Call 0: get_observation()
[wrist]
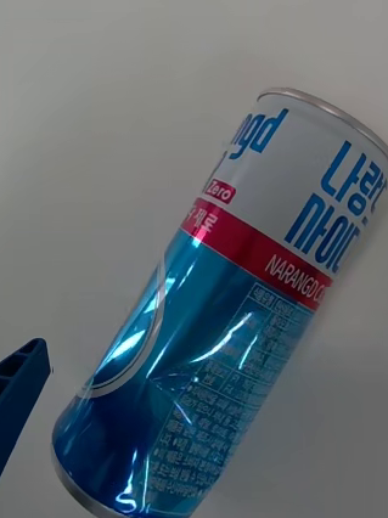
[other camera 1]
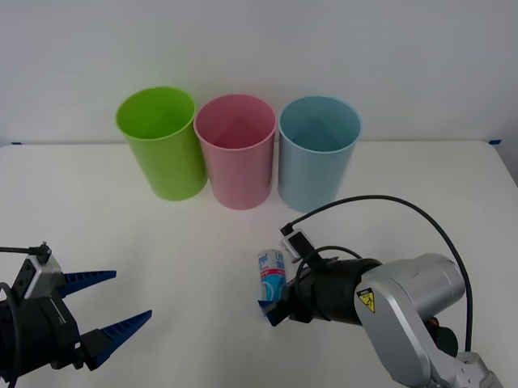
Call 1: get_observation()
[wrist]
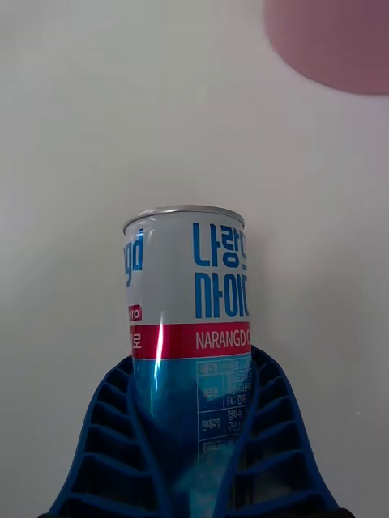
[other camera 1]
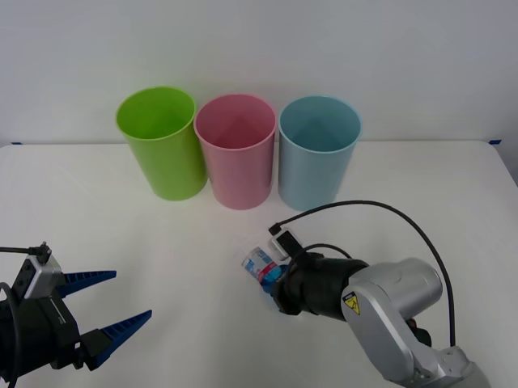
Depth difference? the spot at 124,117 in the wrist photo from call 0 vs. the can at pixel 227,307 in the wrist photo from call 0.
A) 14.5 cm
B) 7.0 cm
B
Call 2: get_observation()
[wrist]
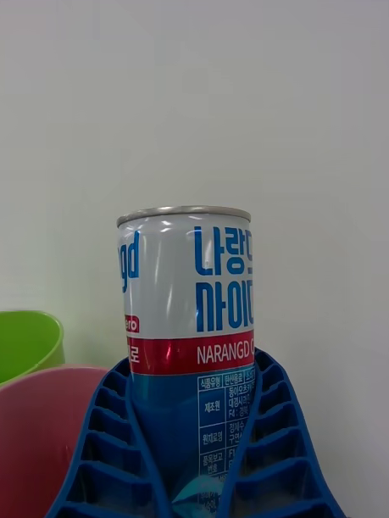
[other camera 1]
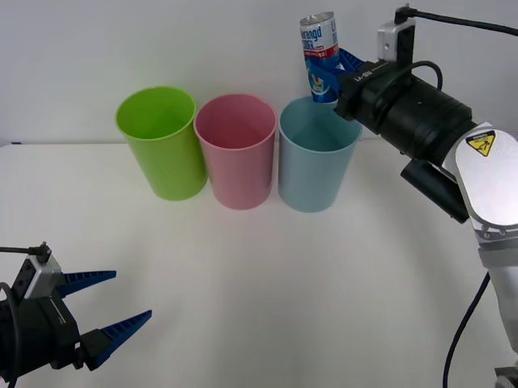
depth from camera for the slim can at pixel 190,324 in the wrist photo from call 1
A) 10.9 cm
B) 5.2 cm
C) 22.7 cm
A
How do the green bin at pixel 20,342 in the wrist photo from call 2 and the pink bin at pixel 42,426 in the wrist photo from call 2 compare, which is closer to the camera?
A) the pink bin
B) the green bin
A
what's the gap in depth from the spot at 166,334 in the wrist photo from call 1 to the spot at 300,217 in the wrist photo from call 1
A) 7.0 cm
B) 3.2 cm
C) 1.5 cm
A
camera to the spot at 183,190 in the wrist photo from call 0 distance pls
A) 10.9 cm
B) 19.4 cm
B
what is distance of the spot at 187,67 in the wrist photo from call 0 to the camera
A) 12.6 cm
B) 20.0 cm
B
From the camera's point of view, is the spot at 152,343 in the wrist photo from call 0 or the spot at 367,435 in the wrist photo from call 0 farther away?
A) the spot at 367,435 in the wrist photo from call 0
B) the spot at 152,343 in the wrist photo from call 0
A
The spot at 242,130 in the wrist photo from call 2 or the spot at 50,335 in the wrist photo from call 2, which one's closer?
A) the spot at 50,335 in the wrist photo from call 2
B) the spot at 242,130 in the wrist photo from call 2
B
